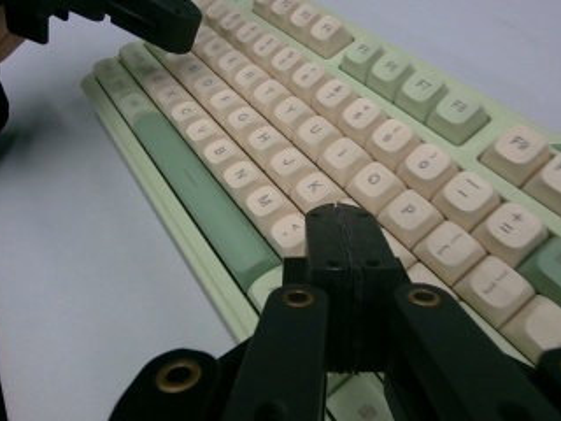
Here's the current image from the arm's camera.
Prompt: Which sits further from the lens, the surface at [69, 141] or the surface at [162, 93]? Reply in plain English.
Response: Of the pair the surface at [162, 93] and the surface at [69, 141], the one farther out is the surface at [69, 141].

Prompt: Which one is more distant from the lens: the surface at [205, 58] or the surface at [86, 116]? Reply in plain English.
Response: Out of the surface at [205, 58] and the surface at [86, 116], the one further from the camera is the surface at [86, 116].

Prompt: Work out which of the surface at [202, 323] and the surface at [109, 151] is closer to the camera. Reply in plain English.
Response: In this photo, of the surface at [202, 323] and the surface at [109, 151], the one closer to the camera is the surface at [202, 323].

